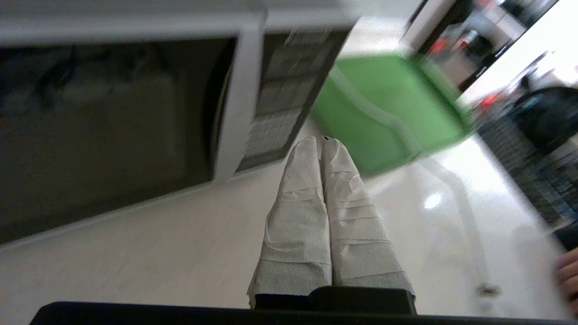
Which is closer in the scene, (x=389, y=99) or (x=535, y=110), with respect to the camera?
(x=389, y=99)

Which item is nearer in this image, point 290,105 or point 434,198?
point 290,105

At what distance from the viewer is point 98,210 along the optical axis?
12.30 inches

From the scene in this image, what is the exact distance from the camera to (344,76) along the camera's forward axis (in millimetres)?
639

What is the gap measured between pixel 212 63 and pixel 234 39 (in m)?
0.03

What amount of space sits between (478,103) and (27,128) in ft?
3.96

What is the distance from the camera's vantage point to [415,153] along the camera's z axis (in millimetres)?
582

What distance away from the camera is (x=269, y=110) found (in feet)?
1.01

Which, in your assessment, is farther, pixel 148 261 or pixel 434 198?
pixel 434 198

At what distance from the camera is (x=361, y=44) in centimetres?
71.1

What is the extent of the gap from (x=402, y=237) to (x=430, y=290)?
0.287 feet

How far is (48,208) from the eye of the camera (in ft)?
0.89

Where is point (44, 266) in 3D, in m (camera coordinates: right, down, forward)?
(-0.270, 0.112, 0.316)

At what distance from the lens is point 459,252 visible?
50.3cm

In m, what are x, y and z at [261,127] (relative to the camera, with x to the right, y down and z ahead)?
(-0.032, -0.041, 0.325)

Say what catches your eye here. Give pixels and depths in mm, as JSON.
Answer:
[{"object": "green tray", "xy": [388, 103], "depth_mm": 636}]

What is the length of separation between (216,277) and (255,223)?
8.9cm

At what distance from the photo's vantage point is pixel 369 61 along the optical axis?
68.9 cm
